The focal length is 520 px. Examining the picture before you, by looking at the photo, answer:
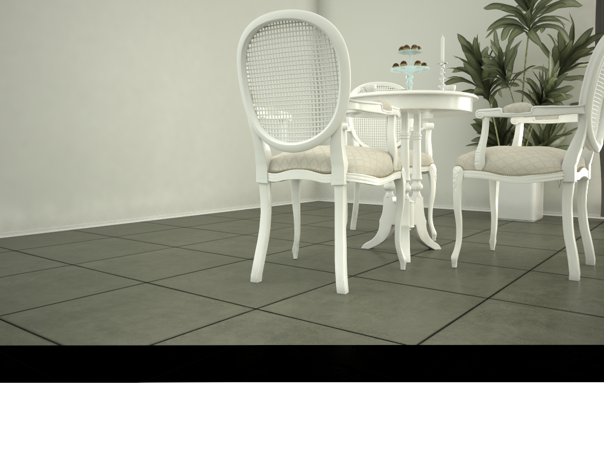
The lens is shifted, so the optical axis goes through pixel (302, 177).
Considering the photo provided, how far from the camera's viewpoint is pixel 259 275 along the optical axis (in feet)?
7.07

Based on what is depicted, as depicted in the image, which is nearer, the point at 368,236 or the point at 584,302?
the point at 584,302

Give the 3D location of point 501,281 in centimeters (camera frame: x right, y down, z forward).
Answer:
(84, 43, 218)

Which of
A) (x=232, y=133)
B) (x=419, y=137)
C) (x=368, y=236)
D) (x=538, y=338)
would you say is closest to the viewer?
(x=538, y=338)

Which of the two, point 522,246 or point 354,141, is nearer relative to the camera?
point 522,246

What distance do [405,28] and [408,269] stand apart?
361cm

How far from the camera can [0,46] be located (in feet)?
10.9

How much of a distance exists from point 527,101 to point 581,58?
54cm

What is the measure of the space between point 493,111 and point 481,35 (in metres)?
2.94

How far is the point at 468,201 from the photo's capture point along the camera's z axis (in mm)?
5025

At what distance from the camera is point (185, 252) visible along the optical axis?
283 cm

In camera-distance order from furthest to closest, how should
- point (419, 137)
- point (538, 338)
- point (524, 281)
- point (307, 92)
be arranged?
1. point (307, 92)
2. point (419, 137)
3. point (524, 281)
4. point (538, 338)

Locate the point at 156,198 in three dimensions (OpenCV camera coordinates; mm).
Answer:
(-1206, 176, 4319)

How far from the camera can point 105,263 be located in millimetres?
2533

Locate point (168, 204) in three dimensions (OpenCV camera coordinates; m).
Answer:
(-1.13, 0.23, 4.42)

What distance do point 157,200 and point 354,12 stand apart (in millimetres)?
3026

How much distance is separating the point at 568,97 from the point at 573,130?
40 centimetres

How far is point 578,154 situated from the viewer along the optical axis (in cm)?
219

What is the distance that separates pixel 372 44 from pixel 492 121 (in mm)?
1667

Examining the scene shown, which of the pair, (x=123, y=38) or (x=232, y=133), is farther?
(x=232, y=133)

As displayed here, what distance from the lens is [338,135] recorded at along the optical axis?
1.95 meters

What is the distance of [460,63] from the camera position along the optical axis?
198 inches

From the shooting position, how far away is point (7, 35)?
3368 mm
